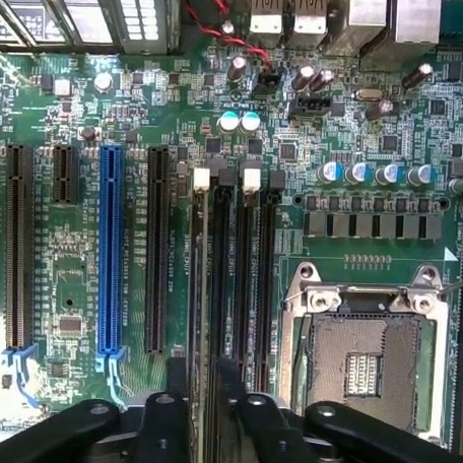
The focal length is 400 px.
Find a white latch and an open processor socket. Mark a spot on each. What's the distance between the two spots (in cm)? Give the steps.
White latch: at (200, 182), depth ≈ 16.3 cm
Open processor socket: at (360, 356), depth ≈ 18.2 cm
Gap in the image plane ≈ 10.7 cm
Depth gap = 18.2 - 16.3 = 1.9 cm
Total distance = √(gap in the image plane² + depth gap²) = √(10.7² + 1.9²) = 10.9 cm
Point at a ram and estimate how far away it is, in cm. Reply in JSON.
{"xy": [204, 305], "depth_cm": 18.1}
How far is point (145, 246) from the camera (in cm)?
18.2
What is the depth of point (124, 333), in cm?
18.4
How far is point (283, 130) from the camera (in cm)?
17.9
